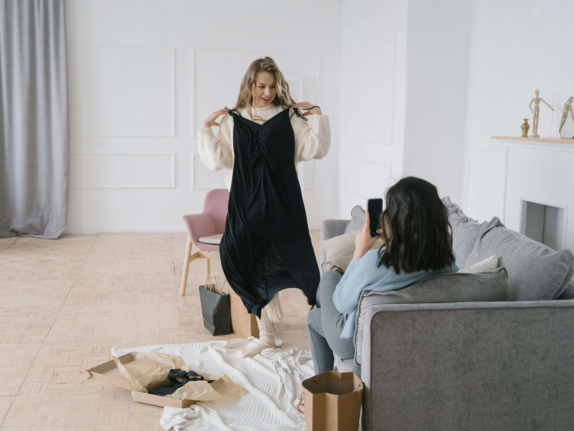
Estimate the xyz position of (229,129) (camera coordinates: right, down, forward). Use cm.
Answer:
(-28, -41, 255)

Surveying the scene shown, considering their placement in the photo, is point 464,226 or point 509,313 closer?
point 509,313

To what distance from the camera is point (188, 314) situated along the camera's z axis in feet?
10.5

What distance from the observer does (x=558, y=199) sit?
2778mm

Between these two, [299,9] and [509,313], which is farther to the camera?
[299,9]

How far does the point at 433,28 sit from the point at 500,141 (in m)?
1.08

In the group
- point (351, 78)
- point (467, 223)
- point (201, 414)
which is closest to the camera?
point (201, 414)

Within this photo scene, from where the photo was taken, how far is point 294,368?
245 cm

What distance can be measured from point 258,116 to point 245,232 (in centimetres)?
56

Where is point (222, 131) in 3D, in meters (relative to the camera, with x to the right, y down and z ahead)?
(-0.31, -0.40, 2.55)

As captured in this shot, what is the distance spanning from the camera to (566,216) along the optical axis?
2.71 metres

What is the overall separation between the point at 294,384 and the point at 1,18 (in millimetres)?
4620

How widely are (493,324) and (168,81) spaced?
4705 mm

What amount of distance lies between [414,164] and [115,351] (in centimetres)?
272

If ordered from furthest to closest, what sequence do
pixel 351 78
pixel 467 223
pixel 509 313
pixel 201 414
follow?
pixel 351 78 > pixel 467 223 > pixel 201 414 > pixel 509 313

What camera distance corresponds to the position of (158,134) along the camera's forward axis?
18.2 ft

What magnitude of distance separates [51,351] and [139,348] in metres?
0.44

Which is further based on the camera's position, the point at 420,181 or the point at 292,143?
the point at 292,143

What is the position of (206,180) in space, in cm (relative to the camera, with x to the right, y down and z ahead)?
(-87, -38, 570)

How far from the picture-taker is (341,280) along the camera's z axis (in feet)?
5.71

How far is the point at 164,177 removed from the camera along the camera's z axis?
5635 millimetres

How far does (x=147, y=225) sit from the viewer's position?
5674 millimetres

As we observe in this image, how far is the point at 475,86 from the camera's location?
4.09 m
